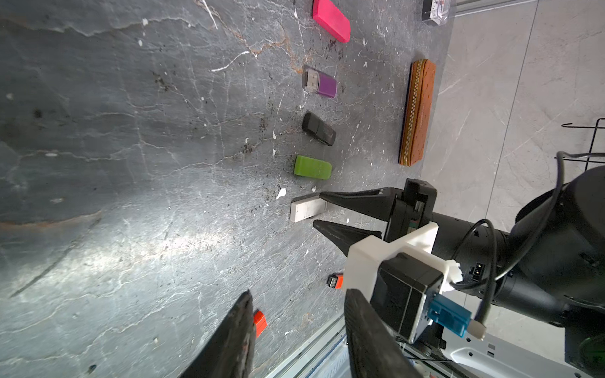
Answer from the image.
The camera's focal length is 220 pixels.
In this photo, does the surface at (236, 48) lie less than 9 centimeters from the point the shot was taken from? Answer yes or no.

no

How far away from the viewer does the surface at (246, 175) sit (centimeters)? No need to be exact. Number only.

17

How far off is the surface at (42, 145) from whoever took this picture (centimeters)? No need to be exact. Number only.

9

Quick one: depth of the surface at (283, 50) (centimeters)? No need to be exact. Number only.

17

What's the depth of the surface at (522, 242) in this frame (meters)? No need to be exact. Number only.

0.17

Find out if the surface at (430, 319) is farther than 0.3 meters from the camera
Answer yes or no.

no

